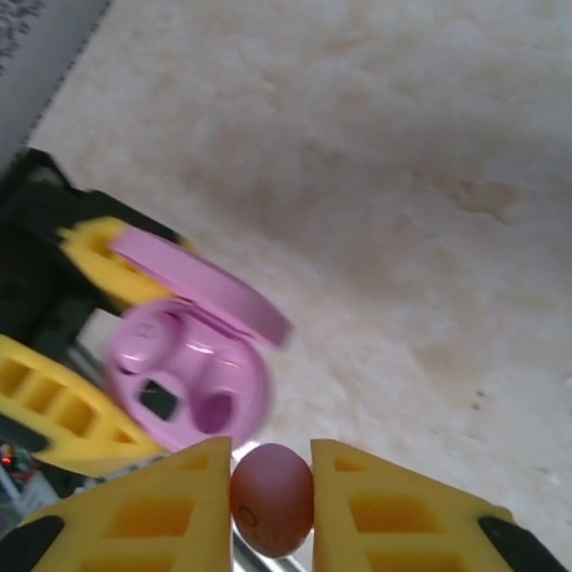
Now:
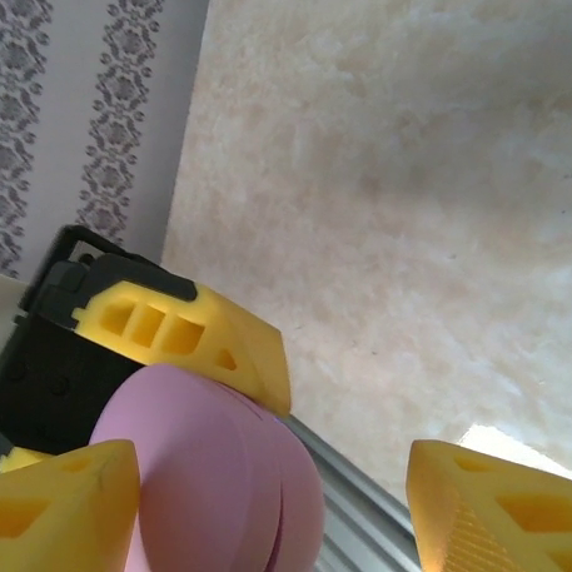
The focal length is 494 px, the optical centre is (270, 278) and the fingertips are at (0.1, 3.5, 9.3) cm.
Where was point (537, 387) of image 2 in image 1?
[360, 393]
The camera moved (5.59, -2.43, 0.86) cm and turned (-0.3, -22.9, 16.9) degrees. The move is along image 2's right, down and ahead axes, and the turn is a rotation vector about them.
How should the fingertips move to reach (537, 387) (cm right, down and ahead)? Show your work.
Match in image 1: (360, 393)
Lens distortion: small
With the camera's turn undone = (360, 393) rotated by (0.3, 22.9, -16.9) degrees = (628, 342)
Disparity in x = 628 - 537 = 91 px
Pixels from centre = 628 - 270 = 358 px
Depth = (focal length · move right - pixels from centre · move ahead) / disparity = (494 · 5.59 - 358 · 0.86) / 91 = (2761.46 - 307.88) / 91 = 2453.58 / 91 = 27.0 cm
Right of the camera ≈ 14.8 cm
Down from the camera ≈ 6.0 cm
Offset = (right, down, depth) - fingertips = (14.8, 6.0, 27.0) - (0.1, 3.5, 9.3) = (14.7, 2.5, 17.7) cm
If I closed now, would that point be between the fingertips? no
